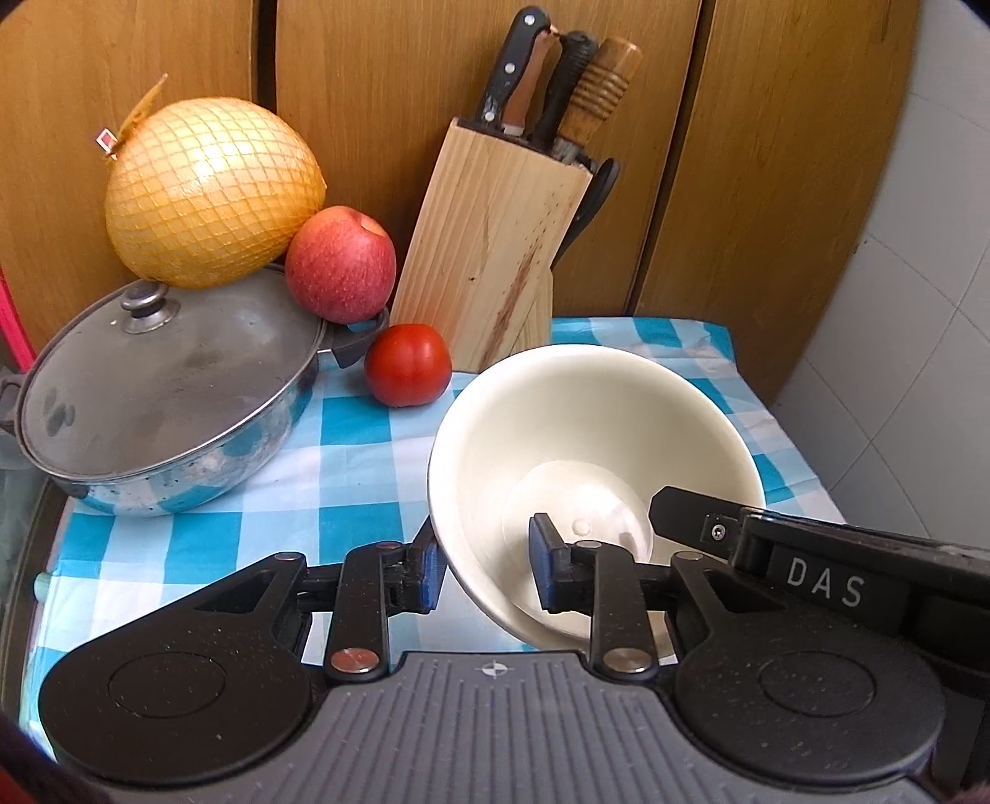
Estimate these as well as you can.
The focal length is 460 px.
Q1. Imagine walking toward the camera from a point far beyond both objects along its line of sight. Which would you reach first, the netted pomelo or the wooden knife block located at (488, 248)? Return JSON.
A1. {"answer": "the wooden knife block"}

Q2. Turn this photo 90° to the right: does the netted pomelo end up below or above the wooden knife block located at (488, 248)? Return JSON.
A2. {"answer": "above"}

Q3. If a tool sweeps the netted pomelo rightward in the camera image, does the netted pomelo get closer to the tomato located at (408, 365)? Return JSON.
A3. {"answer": "yes"}

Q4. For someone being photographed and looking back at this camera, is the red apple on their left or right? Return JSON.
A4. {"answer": "right"}

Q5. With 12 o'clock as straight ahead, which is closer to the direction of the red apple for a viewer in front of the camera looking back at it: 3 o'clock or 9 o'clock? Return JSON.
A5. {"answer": "3 o'clock"}

